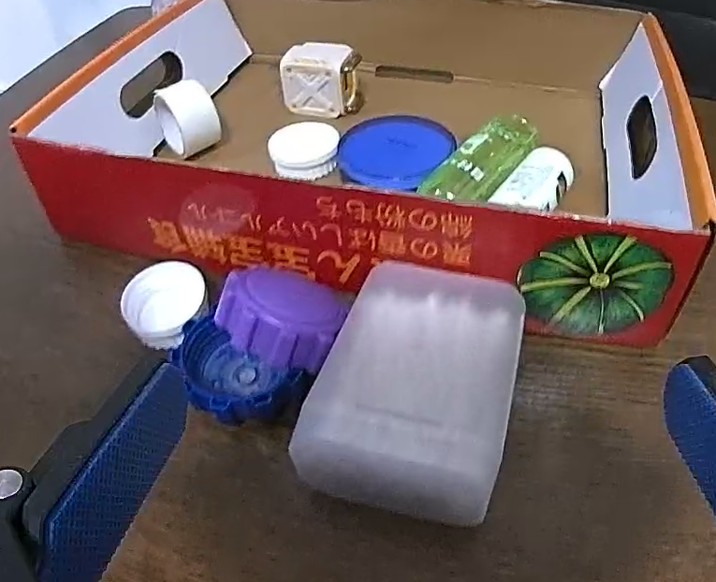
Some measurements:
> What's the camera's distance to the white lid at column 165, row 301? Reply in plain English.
Somewhere near 244 millimeters.
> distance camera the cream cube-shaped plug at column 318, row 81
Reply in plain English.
The camera is 343 millimeters from the cream cube-shaped plug at column 318, row 81.
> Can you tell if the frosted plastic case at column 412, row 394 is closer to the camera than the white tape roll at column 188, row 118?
yes
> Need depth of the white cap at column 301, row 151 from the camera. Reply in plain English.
312 millimeters, roughly.
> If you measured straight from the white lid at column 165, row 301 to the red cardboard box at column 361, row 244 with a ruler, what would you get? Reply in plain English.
~92 millimeters
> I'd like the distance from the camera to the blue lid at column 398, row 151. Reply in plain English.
The depth is 302 millimeters.
